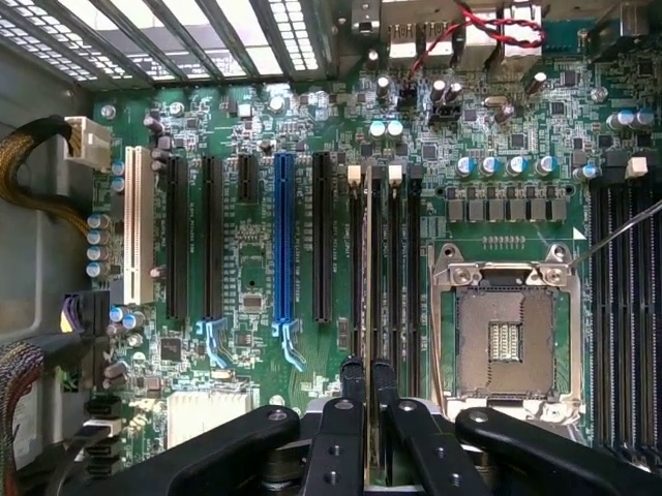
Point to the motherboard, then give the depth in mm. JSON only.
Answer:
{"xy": [248, 258], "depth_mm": 226}

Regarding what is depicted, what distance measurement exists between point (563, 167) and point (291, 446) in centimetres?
19.6

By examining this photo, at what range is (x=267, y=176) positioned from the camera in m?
0.226

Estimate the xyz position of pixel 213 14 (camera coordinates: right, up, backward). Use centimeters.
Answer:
(-4.8, 9.8, -16.7)

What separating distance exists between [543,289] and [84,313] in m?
0.240

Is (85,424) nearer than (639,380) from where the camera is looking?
No

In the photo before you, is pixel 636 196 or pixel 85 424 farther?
pixel 85 424

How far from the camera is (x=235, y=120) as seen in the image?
0.229 metres

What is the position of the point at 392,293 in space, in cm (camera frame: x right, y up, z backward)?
(3.3, -2.2, -21.5)

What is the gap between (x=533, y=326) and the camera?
209 mm

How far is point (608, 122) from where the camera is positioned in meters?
0.209

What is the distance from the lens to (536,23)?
184 mm

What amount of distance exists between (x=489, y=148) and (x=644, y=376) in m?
0.138

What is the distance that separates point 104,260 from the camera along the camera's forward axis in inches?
9.12

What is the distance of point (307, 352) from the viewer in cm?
22.2

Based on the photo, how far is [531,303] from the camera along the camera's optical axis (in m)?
0.210

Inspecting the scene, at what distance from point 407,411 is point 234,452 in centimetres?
4.4
